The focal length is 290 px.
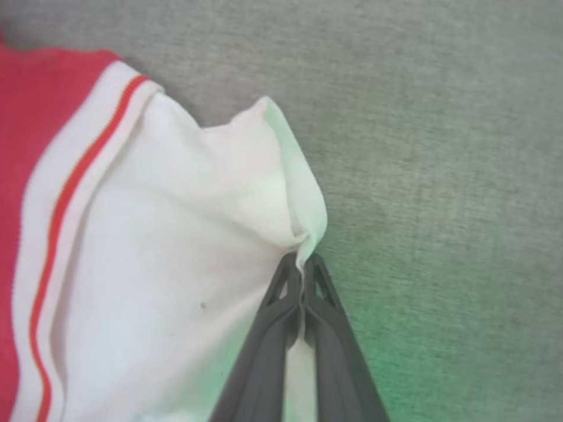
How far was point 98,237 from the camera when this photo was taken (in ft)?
0.33

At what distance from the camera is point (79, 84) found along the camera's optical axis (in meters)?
0.10

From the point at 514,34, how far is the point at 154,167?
0.15 meters

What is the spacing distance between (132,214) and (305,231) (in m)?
0.06

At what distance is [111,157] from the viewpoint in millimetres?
100

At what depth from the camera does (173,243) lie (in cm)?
9.9

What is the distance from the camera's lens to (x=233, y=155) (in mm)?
98

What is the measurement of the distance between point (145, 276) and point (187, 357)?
0.03m

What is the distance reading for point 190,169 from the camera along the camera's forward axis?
98mm

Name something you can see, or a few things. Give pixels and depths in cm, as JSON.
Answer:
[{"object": "white sleeve", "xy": [204, 234], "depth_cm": 9.8}]

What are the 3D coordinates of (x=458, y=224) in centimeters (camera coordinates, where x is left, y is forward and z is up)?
(-6.4, 10.1, -0.5)

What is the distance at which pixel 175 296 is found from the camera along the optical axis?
9.8 centimetres

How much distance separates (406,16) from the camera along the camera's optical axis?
10.8 cm

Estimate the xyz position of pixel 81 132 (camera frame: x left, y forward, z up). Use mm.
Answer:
(67, 99, 26)

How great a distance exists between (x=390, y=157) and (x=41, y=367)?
0.467 feet
